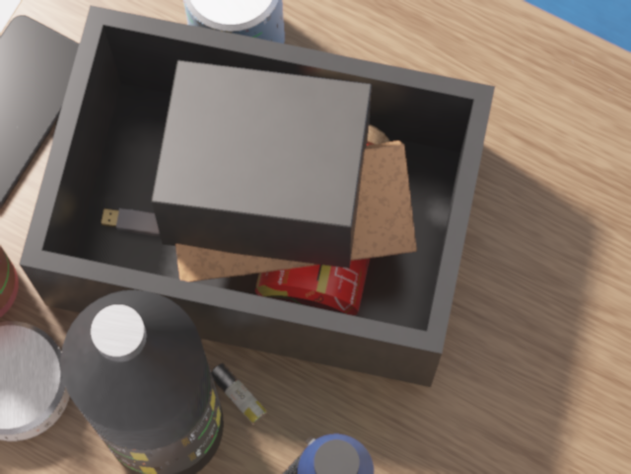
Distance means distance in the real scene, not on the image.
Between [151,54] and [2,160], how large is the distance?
0.499 feet

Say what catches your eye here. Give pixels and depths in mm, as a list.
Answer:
- USB stick (131, 221): 1297 mm
- bottle (144, 383): 1002 mm

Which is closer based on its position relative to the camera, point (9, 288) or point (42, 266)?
point (42, 266)

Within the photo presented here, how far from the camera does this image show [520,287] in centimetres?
129.5

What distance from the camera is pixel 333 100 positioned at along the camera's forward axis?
1.164 m

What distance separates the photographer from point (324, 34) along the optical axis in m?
1.353

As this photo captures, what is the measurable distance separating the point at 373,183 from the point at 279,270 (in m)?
0.093

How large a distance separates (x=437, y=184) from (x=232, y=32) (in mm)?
204

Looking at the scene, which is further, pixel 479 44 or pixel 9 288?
pixel 479 44

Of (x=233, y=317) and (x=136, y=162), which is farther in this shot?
(x=136, y=162)

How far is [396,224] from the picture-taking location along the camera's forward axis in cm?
121.4

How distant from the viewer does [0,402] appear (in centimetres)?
123.5

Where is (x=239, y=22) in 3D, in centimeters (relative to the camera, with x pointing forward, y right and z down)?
(123.7, -5.6, -15.7)

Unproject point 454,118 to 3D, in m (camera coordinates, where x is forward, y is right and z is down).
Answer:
(1.254, 0.103, -0.088)

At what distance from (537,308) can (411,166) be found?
148mm

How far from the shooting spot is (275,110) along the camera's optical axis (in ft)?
3.811

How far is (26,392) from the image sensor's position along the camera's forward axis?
4.059 feet

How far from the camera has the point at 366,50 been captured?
1349 millimetres
